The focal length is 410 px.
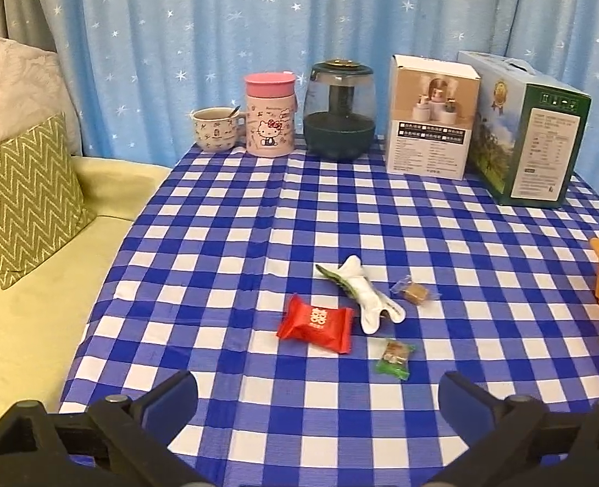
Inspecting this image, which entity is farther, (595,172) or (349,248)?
(595,172)

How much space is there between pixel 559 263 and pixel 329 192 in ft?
1.137

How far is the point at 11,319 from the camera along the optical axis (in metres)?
0.826

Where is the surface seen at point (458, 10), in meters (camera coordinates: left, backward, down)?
(-0.298, -0.661, -0.459)

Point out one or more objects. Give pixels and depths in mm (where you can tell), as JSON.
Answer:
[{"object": "mug", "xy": [214, 129], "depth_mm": 693}, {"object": "dark glass jar", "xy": [340, 109]}, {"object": "small brown candy", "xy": [412, 293], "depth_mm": 421}, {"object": "green box", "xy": [530, 145], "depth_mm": 528}, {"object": "red packet", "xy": [315, 324], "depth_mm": 365}, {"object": "pink Hello Kitty tumbler", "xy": [271, 114], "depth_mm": 672}]

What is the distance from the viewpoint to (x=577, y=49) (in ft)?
2.254

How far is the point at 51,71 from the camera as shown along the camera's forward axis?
106.4cm

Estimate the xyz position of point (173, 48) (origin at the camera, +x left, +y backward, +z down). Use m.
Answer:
(0.334, -0.965, -0.521)

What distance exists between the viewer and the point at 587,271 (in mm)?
461

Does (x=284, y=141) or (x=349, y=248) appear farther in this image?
(x=284, y=141)

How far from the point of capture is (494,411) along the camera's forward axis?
0.087m

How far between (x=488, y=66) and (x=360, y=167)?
0.932ft

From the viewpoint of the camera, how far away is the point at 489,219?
55.0 centimetres

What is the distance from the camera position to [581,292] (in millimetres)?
429

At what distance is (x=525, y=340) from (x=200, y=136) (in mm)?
608

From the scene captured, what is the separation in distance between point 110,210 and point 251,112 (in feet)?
2.341

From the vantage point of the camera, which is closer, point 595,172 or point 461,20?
point 461,20

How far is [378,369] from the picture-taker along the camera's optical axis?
0.349 meters
